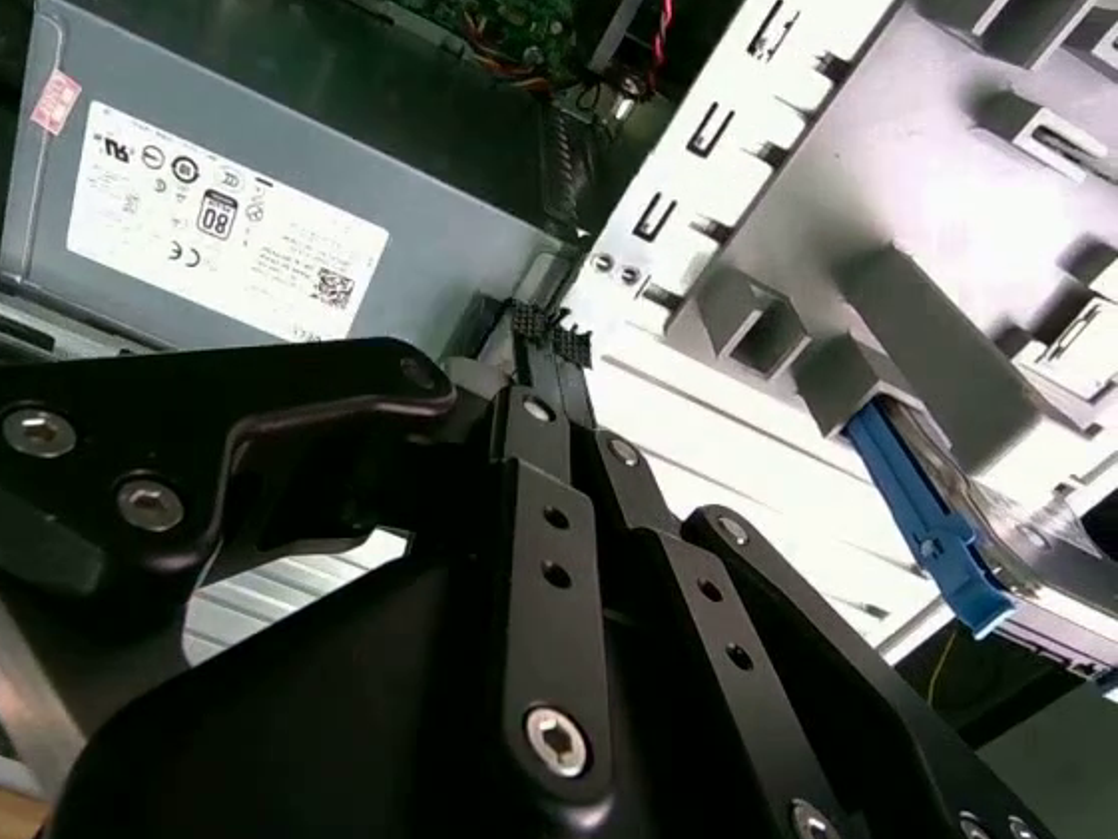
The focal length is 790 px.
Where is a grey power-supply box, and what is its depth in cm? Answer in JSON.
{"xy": [242, 192], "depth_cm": 19.7}
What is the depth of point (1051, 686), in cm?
165.0
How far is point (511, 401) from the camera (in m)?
0.121
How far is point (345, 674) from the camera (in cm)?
7.0
